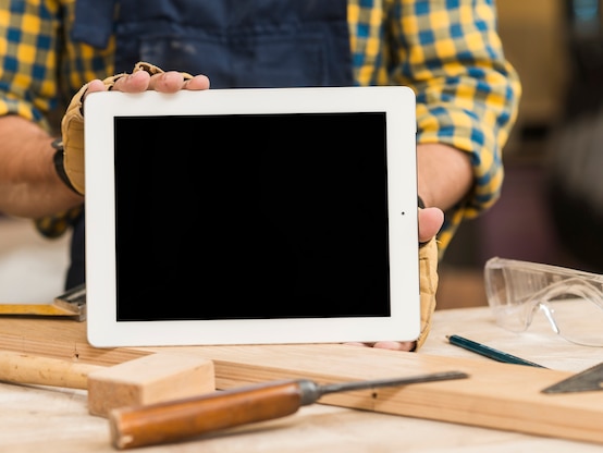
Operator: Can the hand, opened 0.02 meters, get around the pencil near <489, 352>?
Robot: yes
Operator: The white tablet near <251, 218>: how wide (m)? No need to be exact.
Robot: Somewhere near 0.24 meters.
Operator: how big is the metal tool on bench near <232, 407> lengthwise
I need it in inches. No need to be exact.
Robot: That's around 9 inches.
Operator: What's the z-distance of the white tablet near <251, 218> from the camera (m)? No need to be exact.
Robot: It's roughly 1.01 meters from the lens.
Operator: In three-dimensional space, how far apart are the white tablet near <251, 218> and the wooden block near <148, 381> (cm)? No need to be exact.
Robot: They're about 17 centimeters apart.
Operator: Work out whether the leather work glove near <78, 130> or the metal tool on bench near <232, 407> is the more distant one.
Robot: My answer is the leather work glove.
